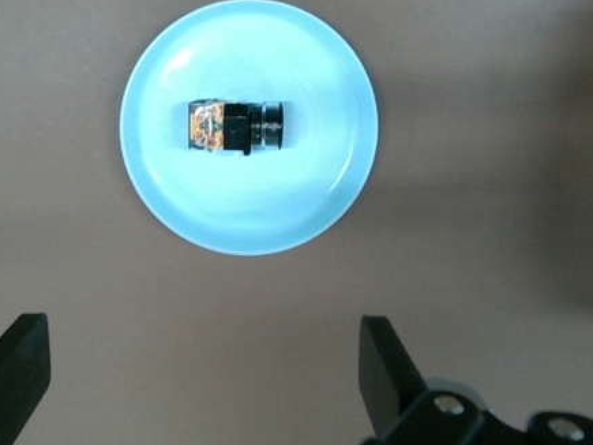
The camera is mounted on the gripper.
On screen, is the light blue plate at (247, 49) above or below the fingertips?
The light blue plate at (247, 49) appears above the fingertips in the picture.
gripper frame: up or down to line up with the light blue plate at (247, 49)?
You'd move up.
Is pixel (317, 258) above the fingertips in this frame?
Yes.
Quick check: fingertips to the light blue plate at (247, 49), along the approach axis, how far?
The light blue plate at (247, 49) is 23.0cm ahead.
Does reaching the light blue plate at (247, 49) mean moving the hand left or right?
Easy: right.
